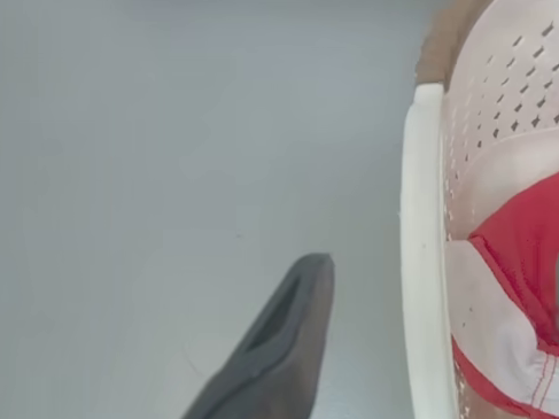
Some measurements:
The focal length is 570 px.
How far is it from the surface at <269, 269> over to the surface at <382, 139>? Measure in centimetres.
8.9 centimetres
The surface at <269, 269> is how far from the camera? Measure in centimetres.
30.4 centimetres
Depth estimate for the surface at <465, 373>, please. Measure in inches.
8.5 inches
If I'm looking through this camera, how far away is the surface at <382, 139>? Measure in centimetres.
29.8 centimetres
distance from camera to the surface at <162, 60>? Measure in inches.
13.0 inches
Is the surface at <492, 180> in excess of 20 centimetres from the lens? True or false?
true
